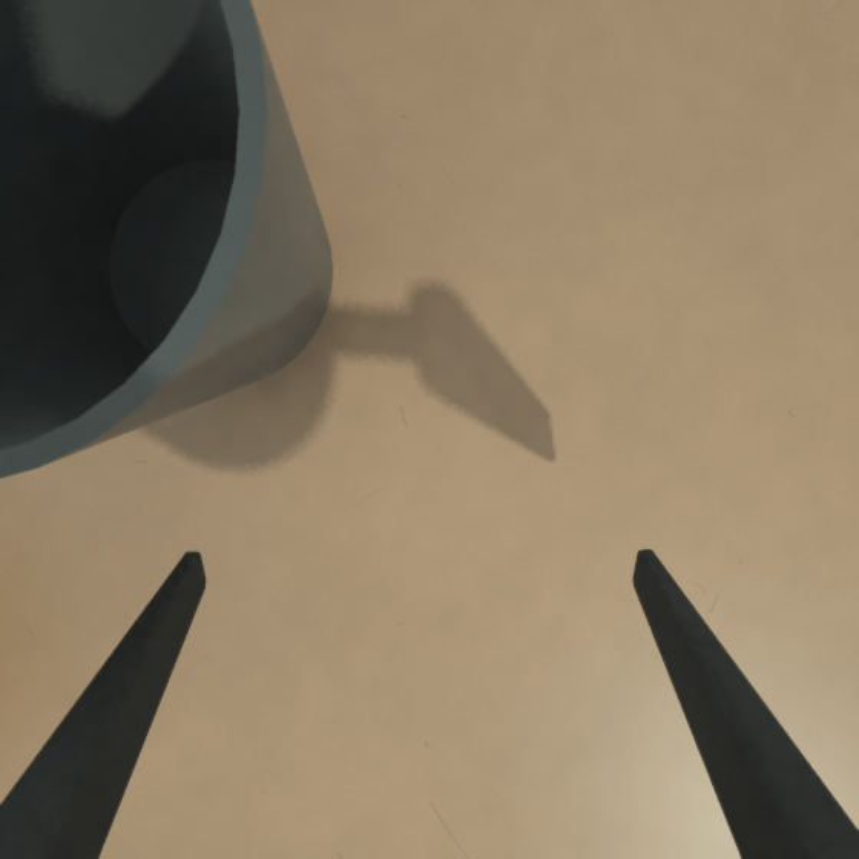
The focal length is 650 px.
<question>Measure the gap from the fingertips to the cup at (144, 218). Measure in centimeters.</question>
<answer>around 10.5 centimeters</answer>
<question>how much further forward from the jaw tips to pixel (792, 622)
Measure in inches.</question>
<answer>around 0.6 inches</answer>
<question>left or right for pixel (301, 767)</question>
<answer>left</answer>
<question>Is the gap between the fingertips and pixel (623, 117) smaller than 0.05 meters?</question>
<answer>no</answer>
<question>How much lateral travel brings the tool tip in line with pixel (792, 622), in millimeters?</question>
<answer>87 millimeters to the right</answer>
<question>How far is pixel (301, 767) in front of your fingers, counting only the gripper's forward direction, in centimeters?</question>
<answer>around 0.6 centimeters</answer>
